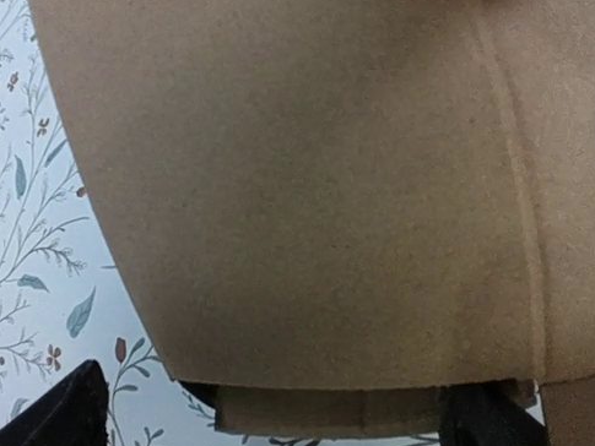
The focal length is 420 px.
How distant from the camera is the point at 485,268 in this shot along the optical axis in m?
0.065

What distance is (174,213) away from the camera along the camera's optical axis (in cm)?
8.0

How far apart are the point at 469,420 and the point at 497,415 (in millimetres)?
11

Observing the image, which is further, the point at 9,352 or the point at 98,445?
the point at 9,352

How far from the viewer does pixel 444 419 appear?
88 mm

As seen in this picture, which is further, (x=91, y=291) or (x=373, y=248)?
(x=91, y=291)

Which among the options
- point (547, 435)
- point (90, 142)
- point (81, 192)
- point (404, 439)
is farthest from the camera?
point (81, 192)

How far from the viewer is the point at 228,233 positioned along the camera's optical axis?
3.06 inches

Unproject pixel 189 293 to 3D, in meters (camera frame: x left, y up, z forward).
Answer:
(0.023, -0.015, 0.087)

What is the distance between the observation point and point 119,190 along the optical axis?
0.267 ft

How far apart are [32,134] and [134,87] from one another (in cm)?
21.4

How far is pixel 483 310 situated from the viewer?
0.068 meters

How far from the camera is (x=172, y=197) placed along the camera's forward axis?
78 millimetres

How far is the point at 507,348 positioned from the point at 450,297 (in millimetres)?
16

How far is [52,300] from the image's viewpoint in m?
0.190

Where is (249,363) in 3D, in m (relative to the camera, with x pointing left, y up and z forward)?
(0.011, -0.032, 0.091)

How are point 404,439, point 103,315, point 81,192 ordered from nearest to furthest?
point 404,439 → point 103,315 → point 81,192

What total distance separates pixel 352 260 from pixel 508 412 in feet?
0.143

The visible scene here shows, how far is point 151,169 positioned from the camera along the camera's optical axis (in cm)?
7.7

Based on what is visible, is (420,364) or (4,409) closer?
(420,364)

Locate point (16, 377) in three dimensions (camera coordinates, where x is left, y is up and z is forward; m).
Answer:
(0.160, -0.093, 0.192)

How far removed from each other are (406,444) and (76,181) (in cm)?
19.5
